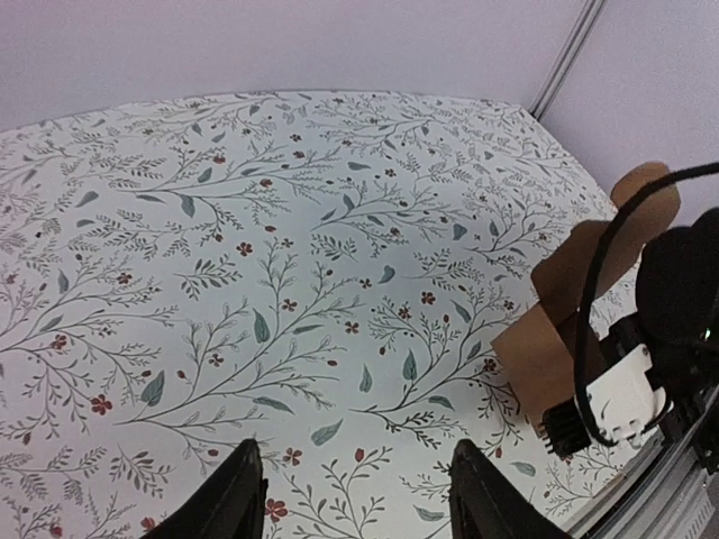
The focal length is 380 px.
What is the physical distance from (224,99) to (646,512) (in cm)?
80.8

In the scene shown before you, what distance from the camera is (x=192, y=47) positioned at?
0.47 m

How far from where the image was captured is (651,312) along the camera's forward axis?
0.507 feet

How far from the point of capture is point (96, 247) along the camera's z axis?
33.8cm

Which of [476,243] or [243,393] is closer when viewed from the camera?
[243,393]

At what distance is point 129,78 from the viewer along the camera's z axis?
461 millimetres

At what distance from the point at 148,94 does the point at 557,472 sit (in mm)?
728

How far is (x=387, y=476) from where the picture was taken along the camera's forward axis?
0.915 ft

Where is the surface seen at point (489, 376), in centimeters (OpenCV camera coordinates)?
(13.4, 11.4, 35.8)

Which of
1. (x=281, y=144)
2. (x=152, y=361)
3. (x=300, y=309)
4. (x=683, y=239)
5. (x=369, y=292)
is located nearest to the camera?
(x=683, y=239)

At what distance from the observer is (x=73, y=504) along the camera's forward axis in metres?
0.20

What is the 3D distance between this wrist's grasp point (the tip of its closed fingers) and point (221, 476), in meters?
0.04

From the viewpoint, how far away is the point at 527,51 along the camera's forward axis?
2.287ft

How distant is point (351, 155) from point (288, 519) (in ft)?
1.46

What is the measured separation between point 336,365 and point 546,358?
0.18 meters

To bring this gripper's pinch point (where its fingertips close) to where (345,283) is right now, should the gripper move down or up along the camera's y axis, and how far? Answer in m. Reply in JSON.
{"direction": "up", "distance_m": 0.032}

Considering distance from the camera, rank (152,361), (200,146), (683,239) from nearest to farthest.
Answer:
1. (683,239)
2. (152,361)
3. (200,146)

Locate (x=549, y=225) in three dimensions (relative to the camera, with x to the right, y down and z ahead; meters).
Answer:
(0.301, -0.059, 0.542)

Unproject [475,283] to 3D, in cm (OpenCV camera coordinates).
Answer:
(13.9, 2.4, 43.0)

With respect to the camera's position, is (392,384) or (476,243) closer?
(392,384)

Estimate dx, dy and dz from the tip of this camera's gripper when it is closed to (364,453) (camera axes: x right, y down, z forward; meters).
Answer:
(0.007, 0.103, 0.195)

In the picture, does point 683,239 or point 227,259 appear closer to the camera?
point 683,239

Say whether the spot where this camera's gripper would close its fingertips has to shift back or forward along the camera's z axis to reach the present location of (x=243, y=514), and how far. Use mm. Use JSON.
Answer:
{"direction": "back", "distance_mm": 17}

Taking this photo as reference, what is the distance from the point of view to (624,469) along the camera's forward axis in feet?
1.04

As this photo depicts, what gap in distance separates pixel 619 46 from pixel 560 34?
14.2 centimetres

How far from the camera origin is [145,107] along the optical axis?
49.5 cm

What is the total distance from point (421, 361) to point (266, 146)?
341 millimetres
